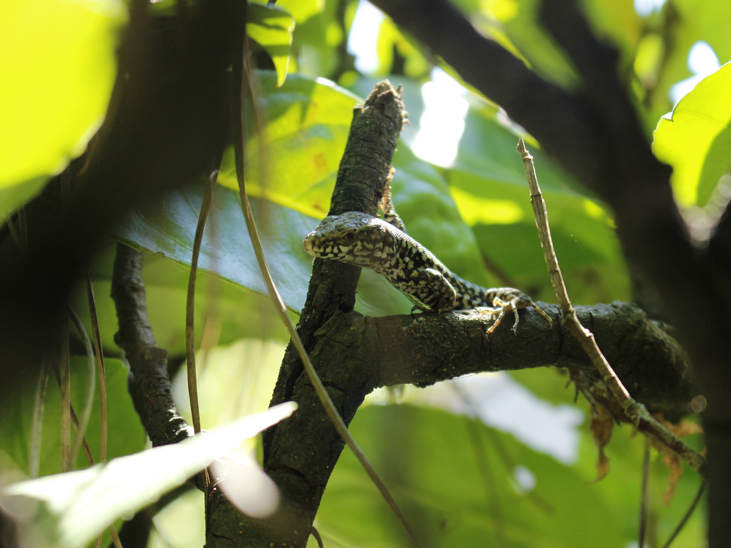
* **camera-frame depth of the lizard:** 19.6 centimetres
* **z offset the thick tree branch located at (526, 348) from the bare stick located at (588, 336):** 2.8 centimetres
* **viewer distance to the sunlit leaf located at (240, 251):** 18.4 centimetres
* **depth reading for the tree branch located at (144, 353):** 18.2 centimetres
